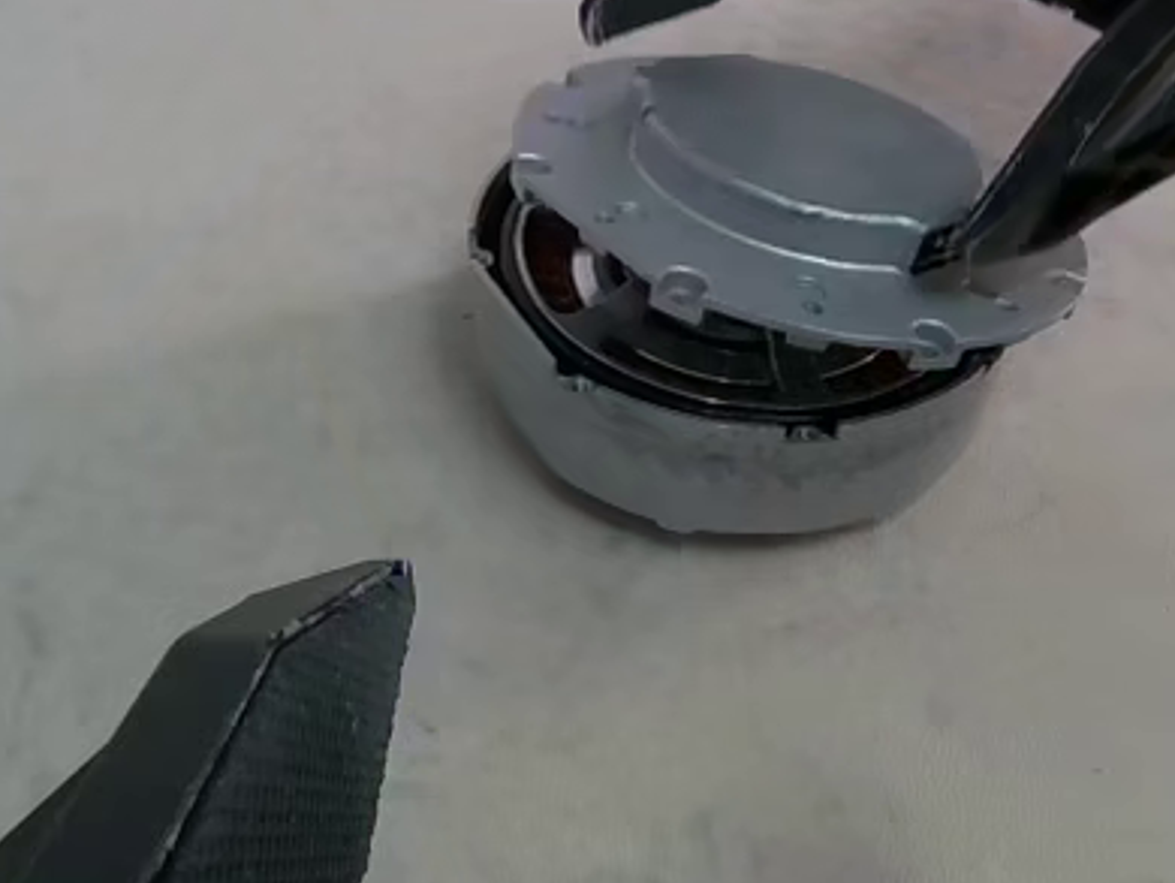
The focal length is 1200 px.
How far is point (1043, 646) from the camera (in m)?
0.163
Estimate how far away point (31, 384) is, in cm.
17.6
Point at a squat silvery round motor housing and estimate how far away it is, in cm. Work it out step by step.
Pixel: (718, 348)
Endpoints: (490, 188), (980, 399)
Apparent size = sqrt((980 - 490)^2 + (399 - 188)^2) = 533 px
Real size ≈ 7.6 cm
Depth = focal length * real size / apparent size = 1200 * 7.6 / 533 = 17.1 cm
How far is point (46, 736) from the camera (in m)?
0.139
